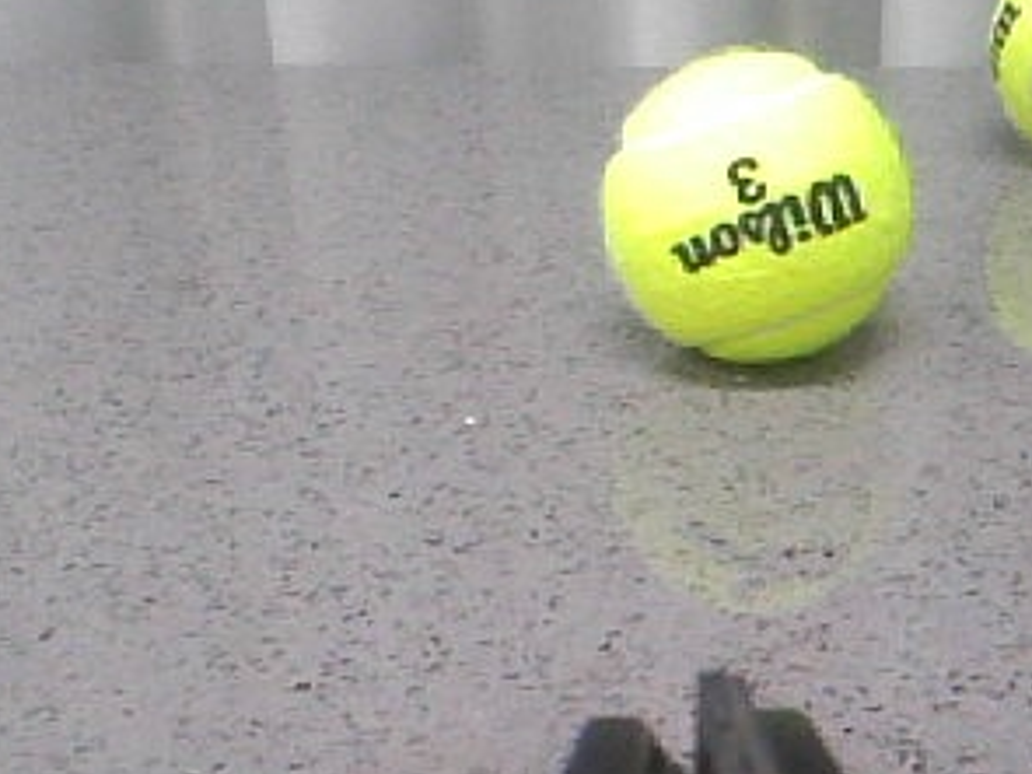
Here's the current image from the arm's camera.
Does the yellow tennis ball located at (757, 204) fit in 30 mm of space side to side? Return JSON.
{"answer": false}
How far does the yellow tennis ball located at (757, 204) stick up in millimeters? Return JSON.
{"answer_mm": 62}
